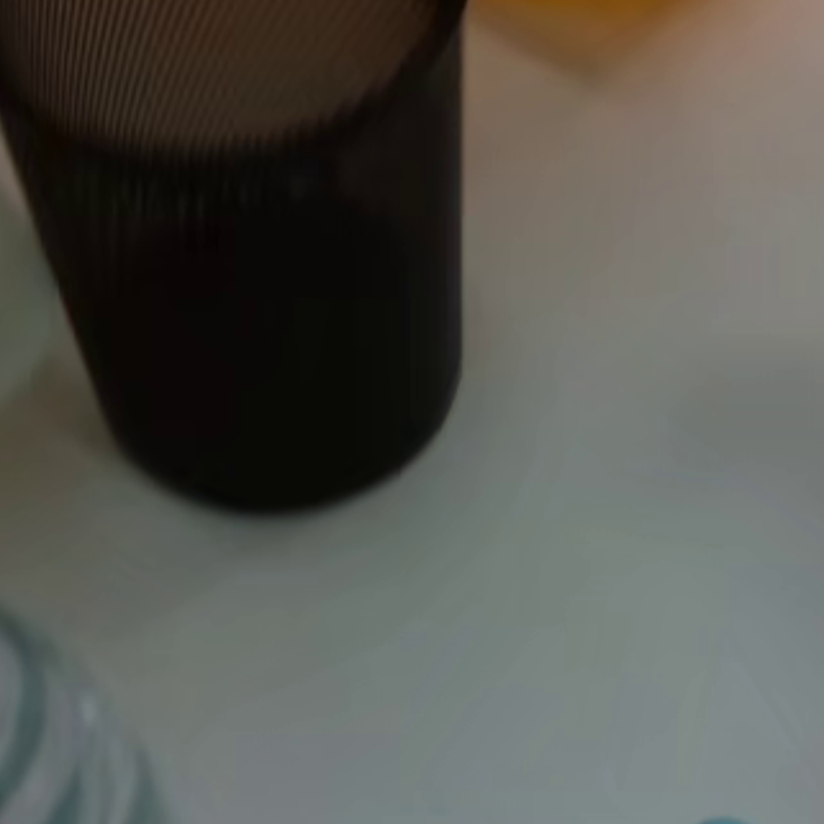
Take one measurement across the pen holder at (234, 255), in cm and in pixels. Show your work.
Physical span ≈ 7.6 cm
Opposite edges: (39, 240), (460, 240)
Span in pixels = 460 - 39 = 421 px
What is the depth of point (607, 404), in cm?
33.1
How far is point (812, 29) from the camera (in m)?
0.377
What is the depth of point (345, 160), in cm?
24.0
